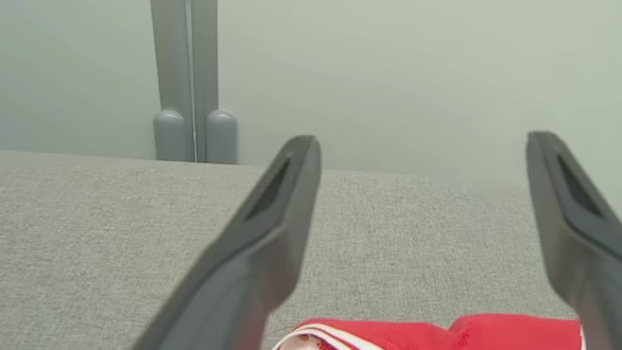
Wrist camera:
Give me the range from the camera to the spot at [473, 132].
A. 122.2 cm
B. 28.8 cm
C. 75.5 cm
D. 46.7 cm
C

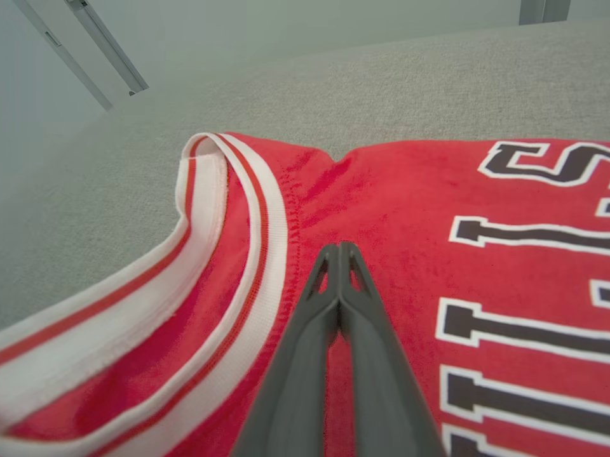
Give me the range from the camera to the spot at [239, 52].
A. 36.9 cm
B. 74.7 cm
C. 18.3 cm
B

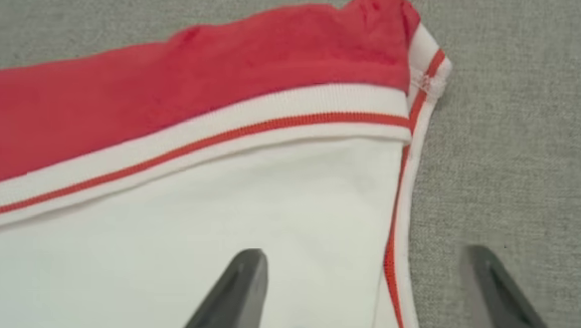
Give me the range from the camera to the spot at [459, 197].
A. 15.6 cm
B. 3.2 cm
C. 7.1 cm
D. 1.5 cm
A

